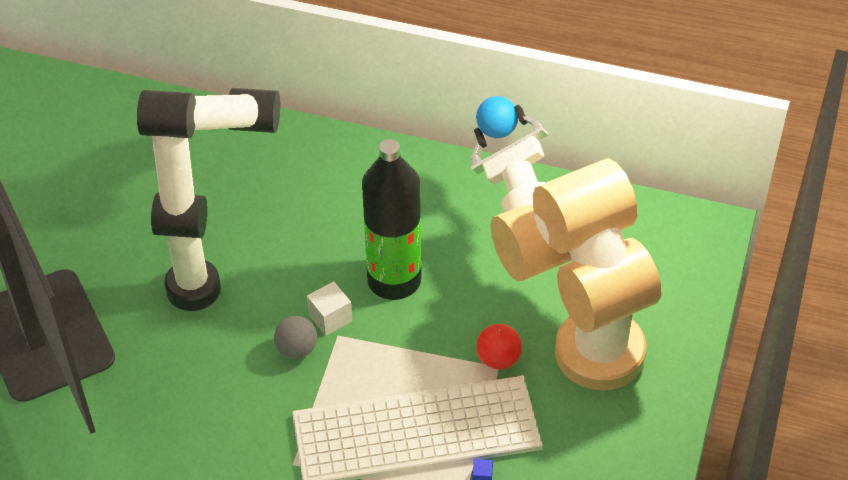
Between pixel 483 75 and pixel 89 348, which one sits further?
pixel 483 75

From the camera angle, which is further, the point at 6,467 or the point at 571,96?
the point at 571,96

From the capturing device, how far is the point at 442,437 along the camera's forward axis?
7.692ft

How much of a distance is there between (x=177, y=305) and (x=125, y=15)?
595mm

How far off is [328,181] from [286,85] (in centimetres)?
22.4

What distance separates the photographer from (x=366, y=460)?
2320 millimetres

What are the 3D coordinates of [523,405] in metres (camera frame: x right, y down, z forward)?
(0.150, 0.250, 2.380)

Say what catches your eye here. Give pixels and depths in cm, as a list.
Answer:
- bottle [392,224]: 239.1 cm
- keyboard [416,430]: 235.6 cm

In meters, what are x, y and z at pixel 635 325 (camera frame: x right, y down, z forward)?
(0.329, 0.133, 2.453)

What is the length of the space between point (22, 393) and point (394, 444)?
578 millimetres

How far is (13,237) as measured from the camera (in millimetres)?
2250

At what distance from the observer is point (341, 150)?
108.14 inches

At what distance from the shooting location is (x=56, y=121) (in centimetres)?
279.8

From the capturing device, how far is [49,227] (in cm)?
263.8

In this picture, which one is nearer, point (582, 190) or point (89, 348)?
point (582, 190)

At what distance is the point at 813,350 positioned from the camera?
11.014ft

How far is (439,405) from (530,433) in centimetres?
14.4

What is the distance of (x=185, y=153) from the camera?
2312 mm
